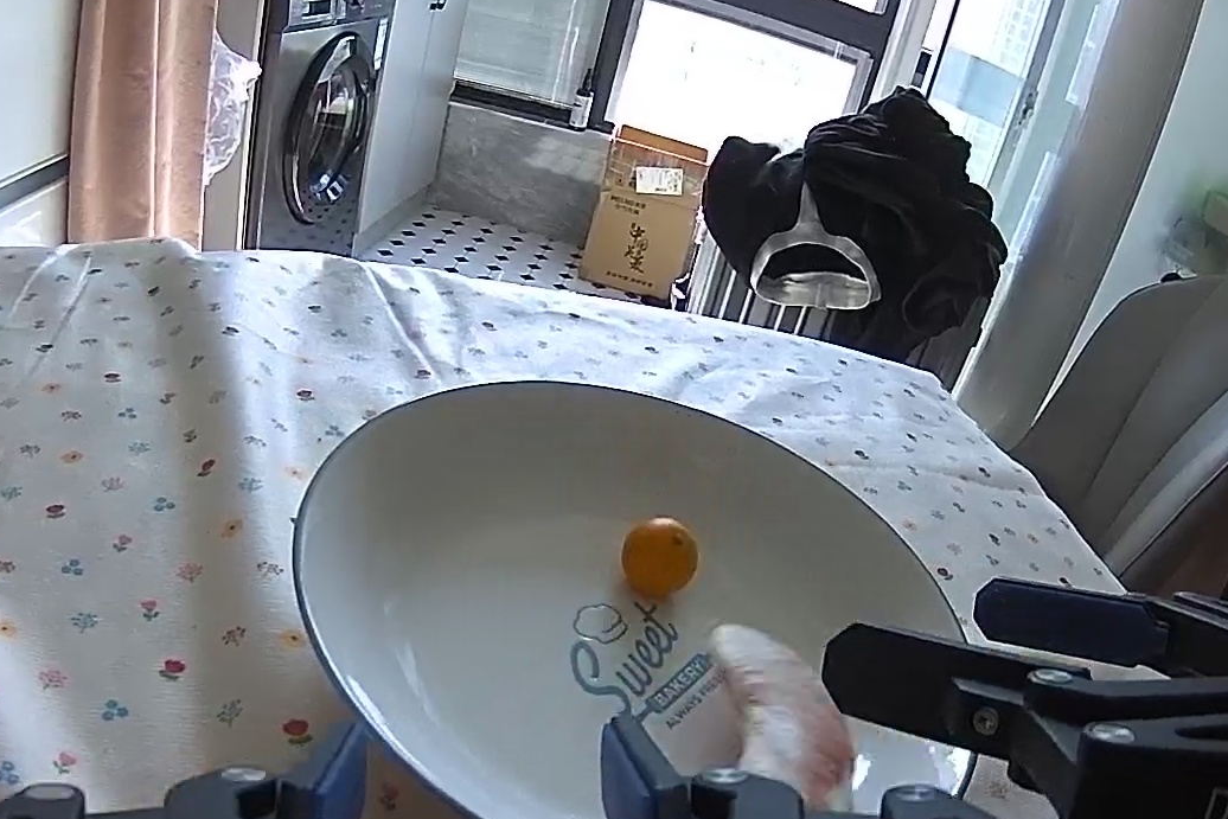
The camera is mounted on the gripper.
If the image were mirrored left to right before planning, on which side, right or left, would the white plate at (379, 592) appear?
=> Right
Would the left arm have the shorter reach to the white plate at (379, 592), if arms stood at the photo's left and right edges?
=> Yes
